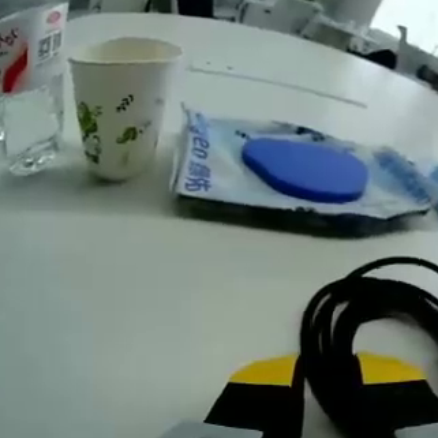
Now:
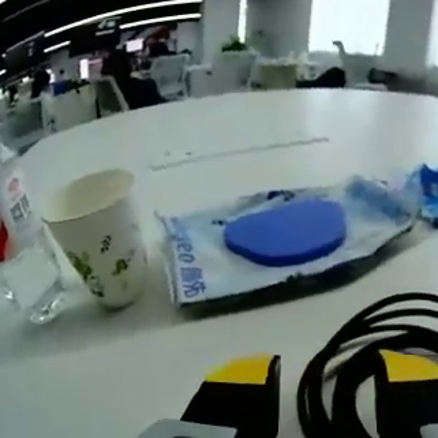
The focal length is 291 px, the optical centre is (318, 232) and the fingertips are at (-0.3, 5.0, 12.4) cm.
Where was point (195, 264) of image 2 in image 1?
[207, 162]
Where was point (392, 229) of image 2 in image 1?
[410, 205]
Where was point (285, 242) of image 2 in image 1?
[304, 176]
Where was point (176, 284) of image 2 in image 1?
[180, 174]
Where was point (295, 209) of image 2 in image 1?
[321, 151]
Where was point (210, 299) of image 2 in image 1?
[212, 200]
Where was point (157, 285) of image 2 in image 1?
[159, 172]
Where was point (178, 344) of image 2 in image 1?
[167, 238]
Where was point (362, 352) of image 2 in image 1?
[358, 304]
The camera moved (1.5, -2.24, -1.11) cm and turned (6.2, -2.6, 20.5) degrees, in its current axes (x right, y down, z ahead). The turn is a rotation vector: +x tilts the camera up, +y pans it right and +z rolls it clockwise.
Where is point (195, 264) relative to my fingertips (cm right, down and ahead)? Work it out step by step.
Same point in image 1: (207, 162)
Lens distortion: too large to triangulate
Depth by eye ≈ 19.3 cm
Right of the camera ≈ -8.7 cm
Down from the camera ≈ 2.2 cm
Offset = (right, down, depth) − fingertips = (-8.7, 2.2, 19.3) − (-0.3, 5.0, 12.4) = (-8.4, -2.8, 6.9) cm
Would the fingertips close on that exact spot? no
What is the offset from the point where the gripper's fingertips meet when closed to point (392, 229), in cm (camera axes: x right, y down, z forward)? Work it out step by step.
Same point in image 1: (410, 205)
Lens distortion: too large to triangulate
Depth by eye ≈ 24.2 cm
Right of the camera ≈ 6.3 cm
Down from the camera ≈ -0.2 cm
Offset = (right, down, depth) − fingertips = (6.3, -0.2, 24.2) − (-0.3, 5.0, 12.4) = (6.6, -5.2, 11.8) cm
Would the fingertips close on that exact spot? no
